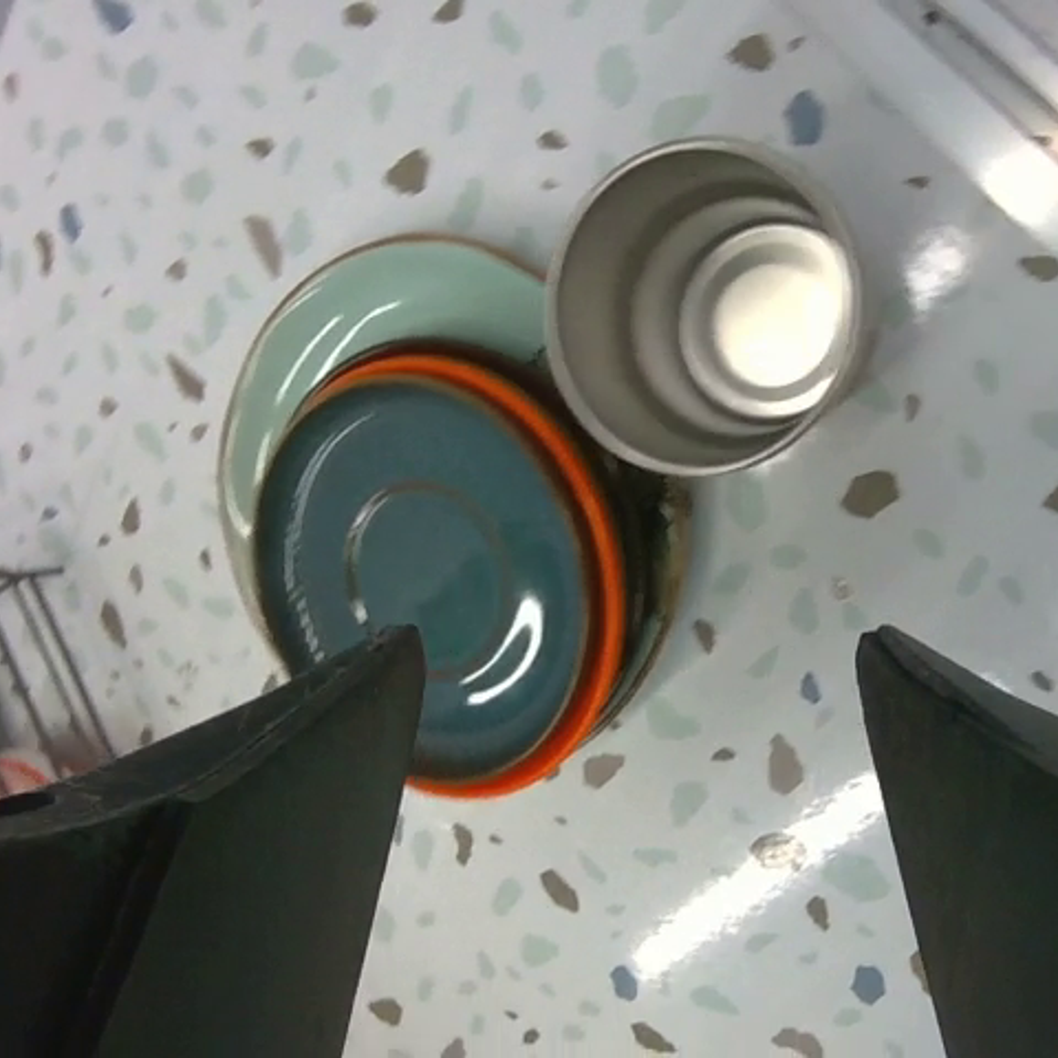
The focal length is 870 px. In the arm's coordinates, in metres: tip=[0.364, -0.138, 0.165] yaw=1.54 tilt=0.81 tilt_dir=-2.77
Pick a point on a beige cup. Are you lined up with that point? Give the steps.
Beige cup: pixel (708, 305)
Spot straight below the gripper: (814, 532)
Gap right in the picture ≈ -0.035 m
Gap up in the picture ≈ 0.074 m
Picture right, in the arm's axes = (cos(yaw), sin(yaw)) = (cos(1.54), sin(1.54)) = (0.031, 1.000)
Picture up, in the arm's axes = (-sin(yaw), cos(yaw)) = (-1.000, 0.031)
Move = gap right * picture right + gap up * picture up = -0.035 * (0.031, 1.000) + 0.074 * (-1.000, 0.031) = (-0.075, -0.033) m
Goal = tip + move = (0.364, -0.138) + (-0.075, -0.033) = (0.289, -0.171) m
Distance to move = sqrt((-0.075)^2 + (-0.033)^2) = 0.082 m
Lined up (within 0.02 m)? 0.082 >= 0.02, so no
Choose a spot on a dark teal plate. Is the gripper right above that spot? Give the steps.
Dark teal plate: pixel (439, 563)
Spot straight below the gripper: (814, 532)
Gap right in the picture ≈ -0.118 m
Gap up in the picture ≈ -0.012 m
Picture right, in the arm's axes = (cos(yaw), sin(yaw)) = (cos(1.54), sin(1.54)) = (0.031, 1.000)
Picture up, in the arm's axes = (-sin(yaw), cos(yaw)) = (-1.000, 0.031)
Move = gap right * picture right + gap up * picture up = -0.118 * (0.031, 1.000) + (-0.012) * (-1.000, 0.031) = (0.008, -0.118) m
Goal = tip + move = (0.364, -0.138) + (0.008, -0.118) = (0.372, -0.256) m
Distance to move = sqrt(0.008^2 + (-0.118)^2) = 0.118 m
Lined up (within 0.02 m)? 0.118 >= 0.02, so no
